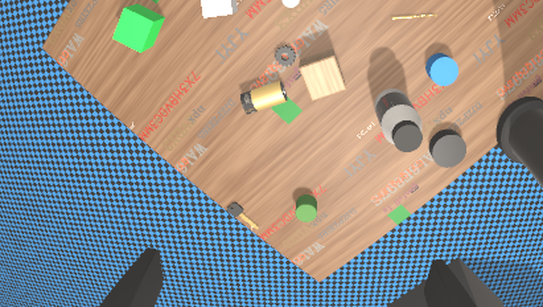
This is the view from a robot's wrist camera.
the cube seen at 321,74 distance from viewpoint (cm) = 44.3
depth at the spot at pixel 496,139 (cm) = 49.5
range to the battery seen at 263,97 (cm) = 47.7
depth of the gear seen at 286,50 (cm) = 46.9
